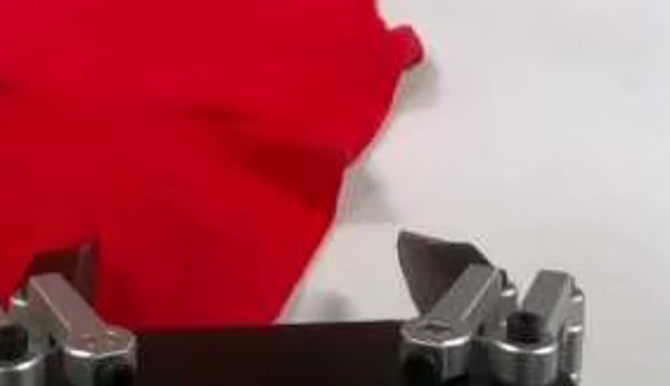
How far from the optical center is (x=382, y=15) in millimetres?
437

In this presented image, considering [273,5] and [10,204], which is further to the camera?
[273,5]

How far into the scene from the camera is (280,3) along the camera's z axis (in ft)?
1.376

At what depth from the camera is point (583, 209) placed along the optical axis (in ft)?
1.065

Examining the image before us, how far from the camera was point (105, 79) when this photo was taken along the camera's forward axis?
326 millimetres

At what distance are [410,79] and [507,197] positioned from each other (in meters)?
0.090

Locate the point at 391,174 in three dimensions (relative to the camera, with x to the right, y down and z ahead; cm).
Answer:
(2.2, -0.8, 31.8)

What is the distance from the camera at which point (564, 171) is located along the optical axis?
1.132ft

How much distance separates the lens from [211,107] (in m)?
0.324

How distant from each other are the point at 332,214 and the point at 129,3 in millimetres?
177

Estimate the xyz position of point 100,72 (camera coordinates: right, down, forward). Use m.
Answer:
(-0.102, -0.052, 0.330)

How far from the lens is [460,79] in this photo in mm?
393

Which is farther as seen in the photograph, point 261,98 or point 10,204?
point 261,98

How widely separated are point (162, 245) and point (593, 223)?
0.559 feet

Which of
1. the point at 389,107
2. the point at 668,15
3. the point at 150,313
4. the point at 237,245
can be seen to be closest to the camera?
the point at 150,313

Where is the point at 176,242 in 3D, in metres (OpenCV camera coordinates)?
(-0.052, 0.016, 0.254)

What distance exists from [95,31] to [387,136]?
145mm

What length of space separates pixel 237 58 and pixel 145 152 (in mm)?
91

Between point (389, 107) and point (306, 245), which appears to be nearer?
point (306, 245)

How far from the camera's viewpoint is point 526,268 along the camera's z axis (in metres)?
0.288

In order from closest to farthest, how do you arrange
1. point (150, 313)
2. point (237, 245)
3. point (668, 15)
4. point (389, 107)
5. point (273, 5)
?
point (150, 313)
point (237, 245)
point (389, 107)
point (273, 5)
point (668, 15)

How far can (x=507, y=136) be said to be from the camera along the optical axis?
359 millimetres

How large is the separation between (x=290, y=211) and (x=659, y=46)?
0.300m
